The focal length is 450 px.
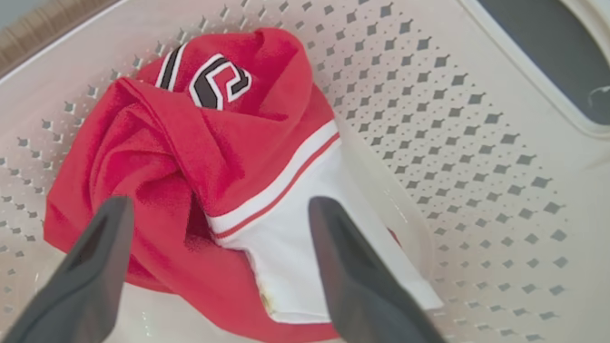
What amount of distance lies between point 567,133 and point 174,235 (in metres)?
0.156

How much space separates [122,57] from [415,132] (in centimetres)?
14.8

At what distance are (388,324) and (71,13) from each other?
0.151 m

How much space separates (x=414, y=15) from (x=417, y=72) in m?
0.027

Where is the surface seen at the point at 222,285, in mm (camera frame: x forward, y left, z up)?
(181, 34, -47)

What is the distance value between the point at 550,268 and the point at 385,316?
154 millimetres

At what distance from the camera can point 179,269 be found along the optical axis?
168 mm

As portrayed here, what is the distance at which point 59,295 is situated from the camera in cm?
6.8

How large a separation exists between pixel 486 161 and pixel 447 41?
0.058 metres

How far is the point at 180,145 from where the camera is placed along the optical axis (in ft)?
0.529

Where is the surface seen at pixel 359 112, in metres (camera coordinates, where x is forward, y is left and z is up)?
(0.250, -0.029, 0.033)

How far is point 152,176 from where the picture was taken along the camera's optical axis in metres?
0.164

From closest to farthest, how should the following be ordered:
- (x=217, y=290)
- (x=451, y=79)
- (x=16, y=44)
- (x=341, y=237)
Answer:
(x=341, y=237) < (x=16, y=44) < (x=217, y=290) < (x=451, y=79)

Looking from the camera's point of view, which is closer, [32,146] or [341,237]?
[341,237]

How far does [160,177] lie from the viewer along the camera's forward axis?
16.7 centimetres

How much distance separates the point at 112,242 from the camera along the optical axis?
0.081m

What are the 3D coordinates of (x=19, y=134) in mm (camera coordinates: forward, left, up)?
(174, 124, 16)

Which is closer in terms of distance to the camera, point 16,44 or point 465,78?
point 16,44

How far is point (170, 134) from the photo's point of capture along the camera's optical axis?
0.526 ft

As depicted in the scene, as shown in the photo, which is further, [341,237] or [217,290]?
[217,290]

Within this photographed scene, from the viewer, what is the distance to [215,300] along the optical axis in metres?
0.181

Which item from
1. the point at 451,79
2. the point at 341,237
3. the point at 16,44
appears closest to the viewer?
the point at 341,237

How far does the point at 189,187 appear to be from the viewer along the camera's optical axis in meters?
0.169
